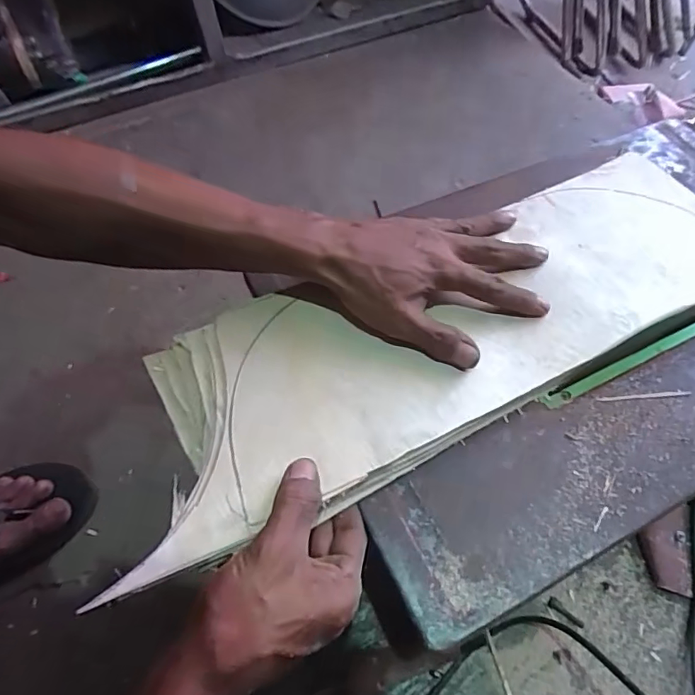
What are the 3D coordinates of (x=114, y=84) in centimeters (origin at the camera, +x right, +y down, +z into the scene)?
(-38.4, -44.0, 94.5)

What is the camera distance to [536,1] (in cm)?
136.6

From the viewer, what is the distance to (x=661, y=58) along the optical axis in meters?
1.198

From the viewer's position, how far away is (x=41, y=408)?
0.680 m

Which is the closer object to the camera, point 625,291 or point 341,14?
point 625,291

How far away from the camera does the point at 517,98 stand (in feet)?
3.126

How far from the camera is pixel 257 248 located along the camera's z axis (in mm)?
366

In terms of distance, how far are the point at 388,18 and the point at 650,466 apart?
101.7 cm

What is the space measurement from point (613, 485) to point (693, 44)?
1.533 m

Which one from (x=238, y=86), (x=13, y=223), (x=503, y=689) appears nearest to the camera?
(x=13, y=223)

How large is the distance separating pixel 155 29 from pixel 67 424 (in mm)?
674

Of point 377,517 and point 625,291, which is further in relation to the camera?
point 625,291

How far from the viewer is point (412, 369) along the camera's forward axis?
36.6 cm

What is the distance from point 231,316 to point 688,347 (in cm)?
36.0

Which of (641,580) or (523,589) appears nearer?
(523,589)

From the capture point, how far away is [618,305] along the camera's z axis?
38.3 centimetres

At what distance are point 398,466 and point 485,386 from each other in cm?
8.4

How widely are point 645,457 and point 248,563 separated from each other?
0.272 m

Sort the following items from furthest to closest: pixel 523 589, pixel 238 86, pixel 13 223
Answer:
pixel 238 86 > pixel 13 223 > pixel 523 589

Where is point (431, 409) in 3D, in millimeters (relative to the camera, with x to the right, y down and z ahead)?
(59, 43, 346)

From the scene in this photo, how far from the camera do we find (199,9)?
88.4 centimetres

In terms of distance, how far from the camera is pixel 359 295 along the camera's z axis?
362mm

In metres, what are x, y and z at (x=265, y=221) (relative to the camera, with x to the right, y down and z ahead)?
(-0.053, -0.085, 0.362)
